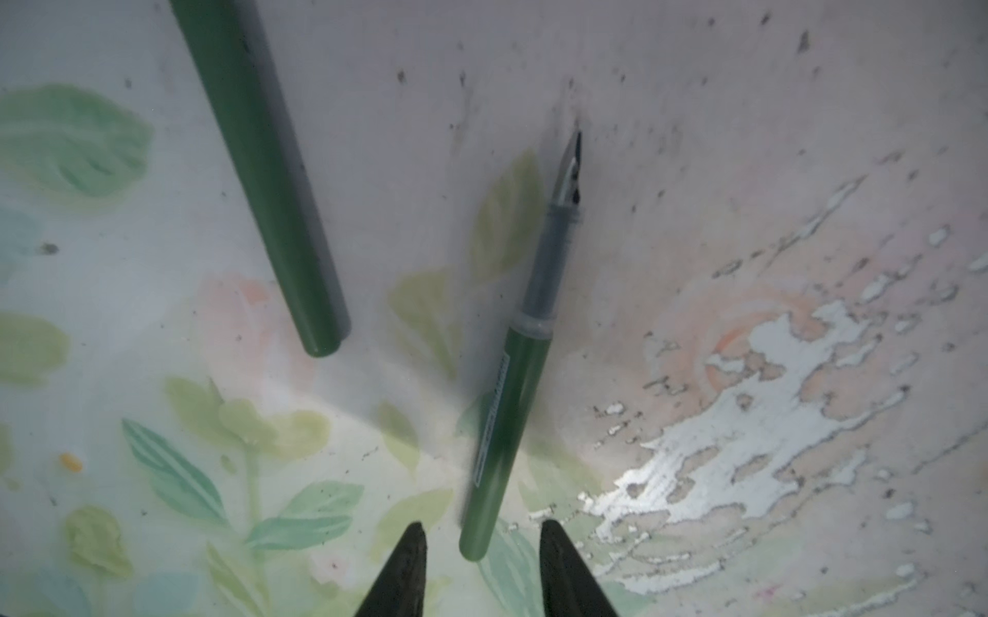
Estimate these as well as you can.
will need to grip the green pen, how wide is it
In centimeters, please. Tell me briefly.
I'd say 1.2 cm.
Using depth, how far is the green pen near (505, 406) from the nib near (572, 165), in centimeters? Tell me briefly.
Around 6.1 cm.
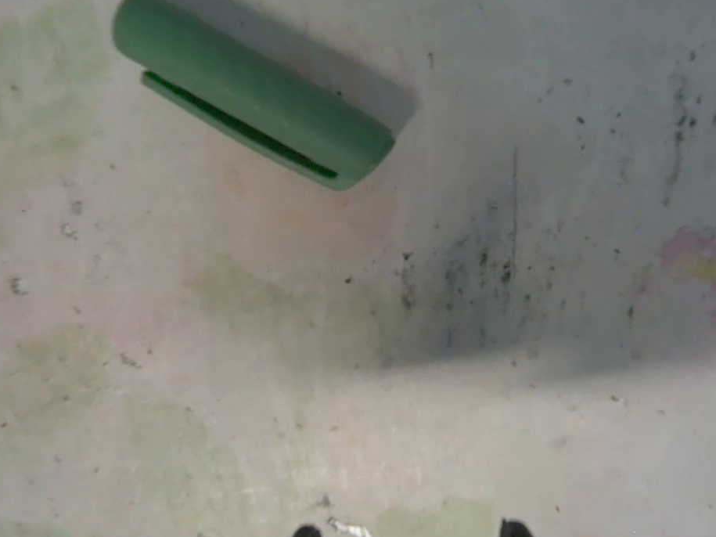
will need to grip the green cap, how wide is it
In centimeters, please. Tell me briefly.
I'd say 1.8 cm.
